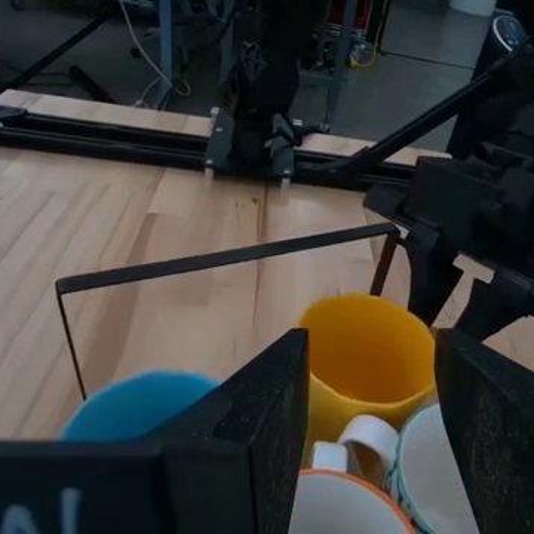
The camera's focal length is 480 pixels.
**Question:** Report the distance the yellow mug @ (371, 343) lies ahead of the fingertips along the gripper's heading. (in centimetres)
**Answer:** 19.4

